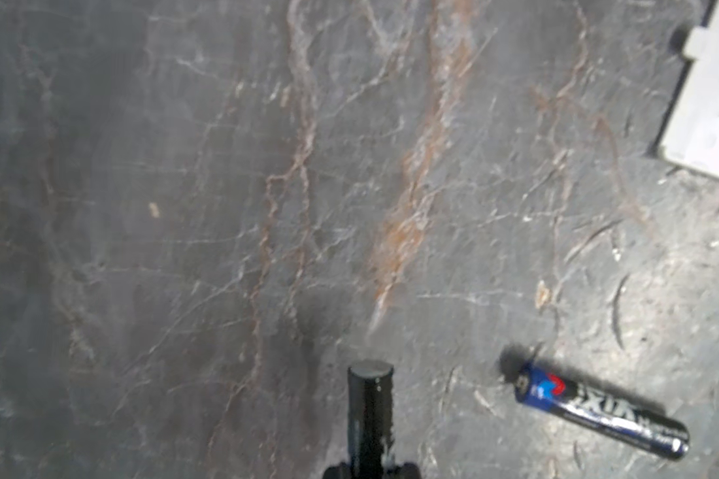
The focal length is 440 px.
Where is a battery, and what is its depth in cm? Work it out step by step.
Position in the image: (573, 400)
Opposite edges: (514, 377), (688, 444)
Apparent span = √((688 − 514)² + (444 − 377)²) = 186 px
Actual span ≈ 4.4 cm
Depth = focal length × actual span / apparent span = 440 × 4.4 / 186 = 10.4 cm
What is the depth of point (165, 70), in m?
0.111
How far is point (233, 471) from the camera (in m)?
0.128
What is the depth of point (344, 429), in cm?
12.3
